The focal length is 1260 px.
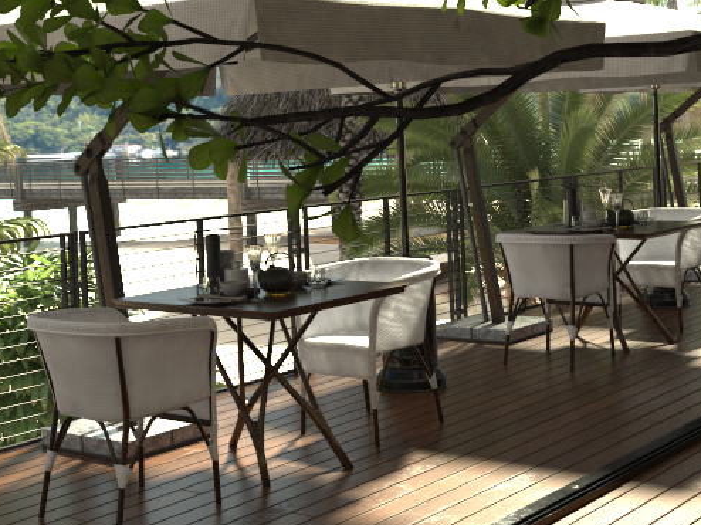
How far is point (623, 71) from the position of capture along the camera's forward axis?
6.66 metres

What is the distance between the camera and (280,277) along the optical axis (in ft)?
17.5

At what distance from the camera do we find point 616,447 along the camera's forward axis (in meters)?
5.65

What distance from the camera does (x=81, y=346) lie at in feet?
15.0

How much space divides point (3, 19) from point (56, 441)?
1625 millimetres

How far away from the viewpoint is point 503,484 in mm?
5141

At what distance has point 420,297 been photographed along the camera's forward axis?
5973mm

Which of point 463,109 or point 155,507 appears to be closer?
point 463,109

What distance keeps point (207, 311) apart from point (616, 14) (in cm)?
336

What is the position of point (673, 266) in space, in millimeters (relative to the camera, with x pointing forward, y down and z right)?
(8493, 16, 2137)

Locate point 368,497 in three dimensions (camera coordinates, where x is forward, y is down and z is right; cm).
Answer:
(502, 91, 7)

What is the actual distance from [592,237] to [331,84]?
185cm

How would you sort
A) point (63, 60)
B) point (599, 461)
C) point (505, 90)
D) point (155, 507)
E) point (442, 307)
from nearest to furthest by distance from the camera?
1. point (505, 90)
2. point (63, 60)
3. point (155, 507)
4. point (599, 461)
5. point (442, 307)

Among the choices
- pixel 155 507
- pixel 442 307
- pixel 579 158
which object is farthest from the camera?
pixel 442 307

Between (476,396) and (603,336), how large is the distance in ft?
6.50

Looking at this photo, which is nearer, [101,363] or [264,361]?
[101,363]

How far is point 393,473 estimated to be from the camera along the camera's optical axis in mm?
5352

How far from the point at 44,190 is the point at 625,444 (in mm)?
42680

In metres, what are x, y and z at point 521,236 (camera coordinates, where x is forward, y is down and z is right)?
(7.38, -0.16, 0.99)

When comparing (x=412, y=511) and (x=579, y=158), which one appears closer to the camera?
(x=412, y=511)

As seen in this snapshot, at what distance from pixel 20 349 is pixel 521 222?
4.72 metres

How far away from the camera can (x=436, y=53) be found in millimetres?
4555

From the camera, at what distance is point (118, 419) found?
15.2 feet
